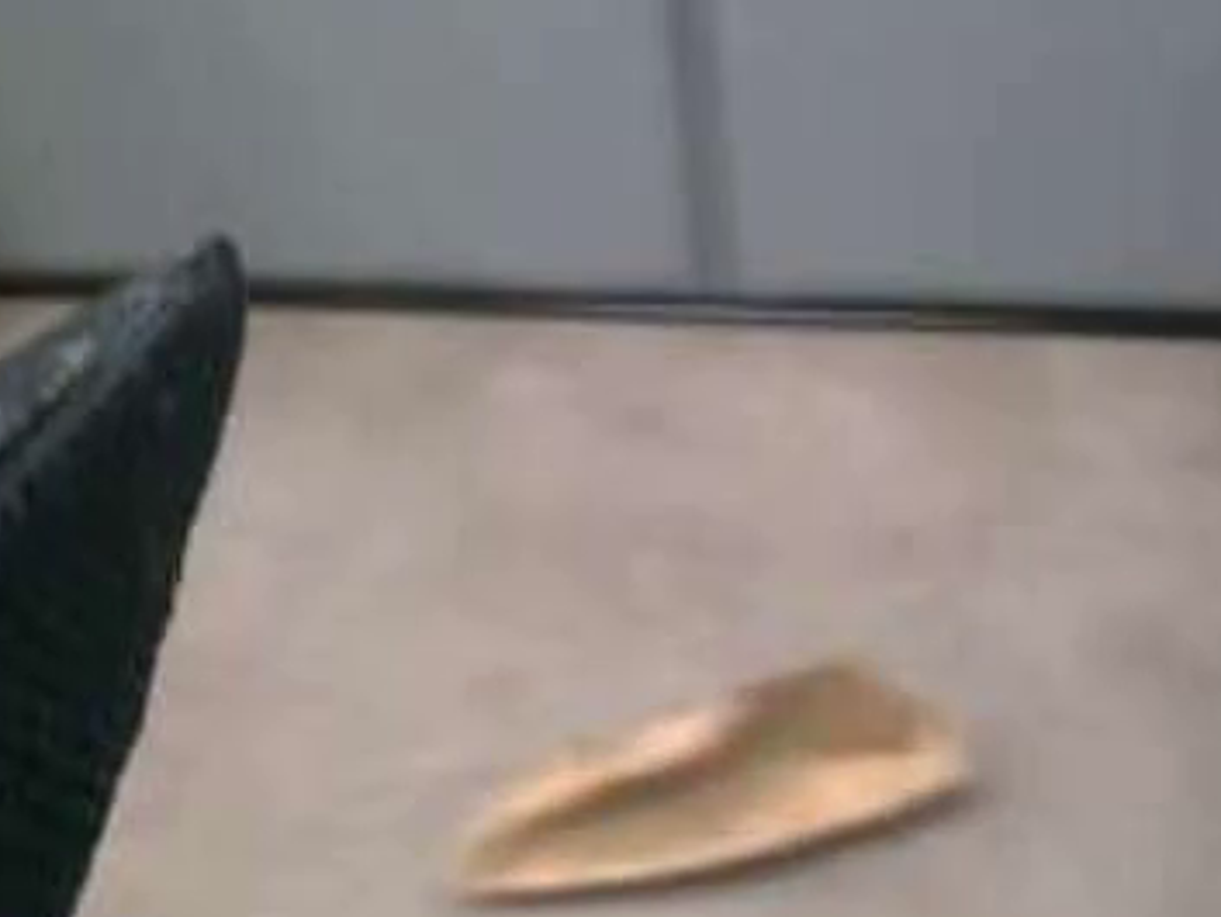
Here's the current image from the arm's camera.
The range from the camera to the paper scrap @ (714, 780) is 77.7cm.
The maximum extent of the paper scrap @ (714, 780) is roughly 23.2cm.
